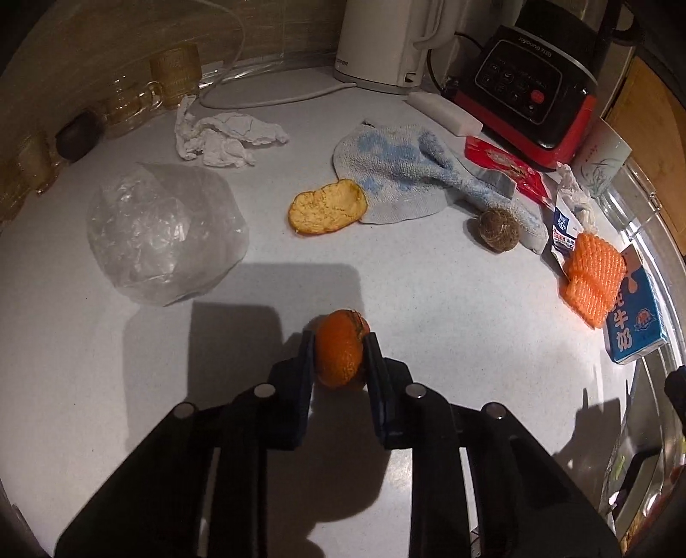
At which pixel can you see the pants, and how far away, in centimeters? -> I can't tell, because I don't see any pants.
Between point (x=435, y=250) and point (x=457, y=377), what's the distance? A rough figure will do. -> approx. 9 cm
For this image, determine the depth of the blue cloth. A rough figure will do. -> approx. 19 cm
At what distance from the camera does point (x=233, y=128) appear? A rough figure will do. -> approx. 20 cm
